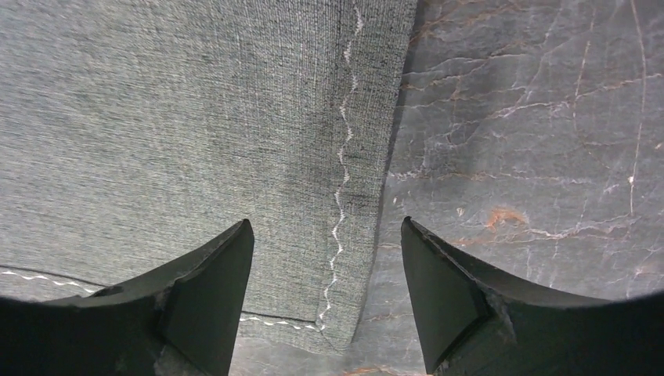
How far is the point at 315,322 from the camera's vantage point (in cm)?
23.0

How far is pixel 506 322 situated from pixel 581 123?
118 millimetres

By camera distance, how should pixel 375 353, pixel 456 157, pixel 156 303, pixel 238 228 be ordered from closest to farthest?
pixel 156 303 < pixel 238 228 < pixel 456 157 < pixel 375 353

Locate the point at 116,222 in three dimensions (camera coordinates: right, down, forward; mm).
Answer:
(-127, 20, 200)

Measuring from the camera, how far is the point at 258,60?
142mm

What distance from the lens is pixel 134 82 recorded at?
15.3 centimetres

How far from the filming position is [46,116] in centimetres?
16.7

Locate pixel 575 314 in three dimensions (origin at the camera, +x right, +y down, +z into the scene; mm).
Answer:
(32, 16, 44)

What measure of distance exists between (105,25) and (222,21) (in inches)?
2.04

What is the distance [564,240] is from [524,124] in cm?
7.0

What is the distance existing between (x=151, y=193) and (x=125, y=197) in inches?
0.68

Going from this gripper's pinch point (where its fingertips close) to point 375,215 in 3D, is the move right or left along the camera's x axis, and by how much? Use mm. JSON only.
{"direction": "right", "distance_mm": 25}

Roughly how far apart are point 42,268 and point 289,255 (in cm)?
17.5

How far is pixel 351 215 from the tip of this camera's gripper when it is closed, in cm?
3.1

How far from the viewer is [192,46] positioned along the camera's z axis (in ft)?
0.464

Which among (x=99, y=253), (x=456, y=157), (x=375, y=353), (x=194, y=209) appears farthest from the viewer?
(x=375, y=353)

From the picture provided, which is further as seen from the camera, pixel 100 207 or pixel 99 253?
pixel 99 253

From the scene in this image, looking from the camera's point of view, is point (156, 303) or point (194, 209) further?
point (194, 209)

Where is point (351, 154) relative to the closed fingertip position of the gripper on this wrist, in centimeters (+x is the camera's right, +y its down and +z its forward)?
(1.2, -3.3, 1.0)

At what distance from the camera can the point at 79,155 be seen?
0.176m

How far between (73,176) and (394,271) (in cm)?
18.7

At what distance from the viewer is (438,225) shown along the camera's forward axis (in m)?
0.175

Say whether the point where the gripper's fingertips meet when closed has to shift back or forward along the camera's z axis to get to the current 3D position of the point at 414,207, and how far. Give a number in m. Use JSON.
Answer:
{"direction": "forward", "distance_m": 0.021}

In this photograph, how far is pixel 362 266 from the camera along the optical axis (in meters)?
0.197

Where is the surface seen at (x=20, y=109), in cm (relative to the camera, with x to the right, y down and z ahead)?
(-15.3, -4.0, 16.6)

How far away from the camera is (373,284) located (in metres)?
0.204

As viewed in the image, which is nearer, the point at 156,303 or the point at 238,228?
the point at 156,303
